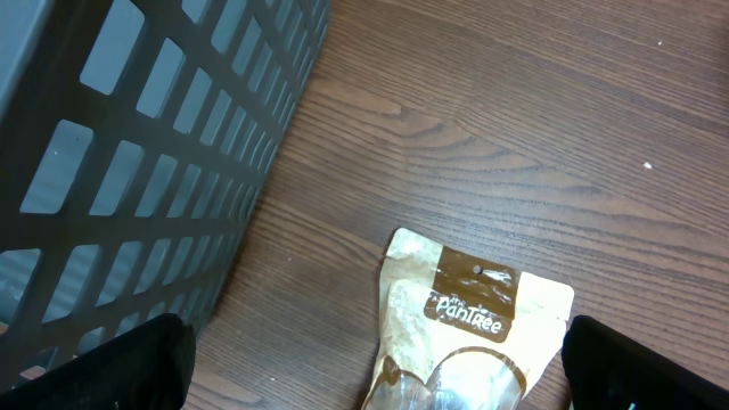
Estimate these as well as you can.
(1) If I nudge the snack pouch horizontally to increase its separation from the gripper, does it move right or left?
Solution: right
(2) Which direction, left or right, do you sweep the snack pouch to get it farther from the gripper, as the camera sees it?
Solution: right
